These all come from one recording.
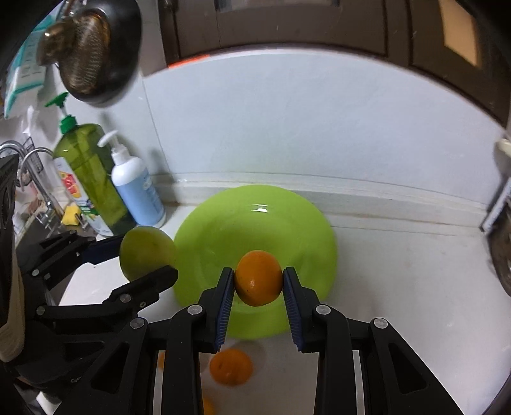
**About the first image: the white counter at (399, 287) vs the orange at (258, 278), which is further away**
The white counter.

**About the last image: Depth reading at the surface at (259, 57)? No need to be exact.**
179 mm.

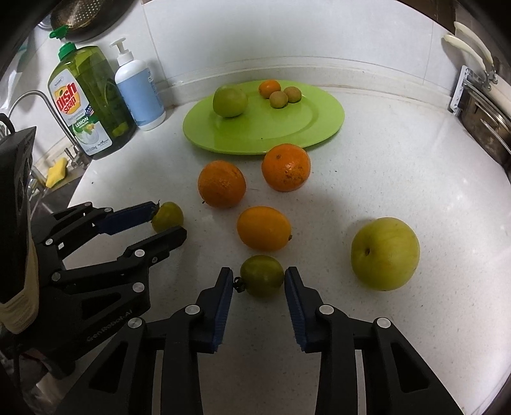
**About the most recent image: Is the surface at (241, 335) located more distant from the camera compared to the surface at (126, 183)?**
No.

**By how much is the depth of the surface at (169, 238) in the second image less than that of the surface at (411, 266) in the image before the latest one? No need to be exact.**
91 mm.

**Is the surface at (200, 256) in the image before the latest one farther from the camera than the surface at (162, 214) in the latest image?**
Yes.

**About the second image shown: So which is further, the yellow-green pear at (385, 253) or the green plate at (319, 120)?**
The green plate.

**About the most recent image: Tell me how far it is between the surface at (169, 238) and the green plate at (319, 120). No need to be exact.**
214 mm.

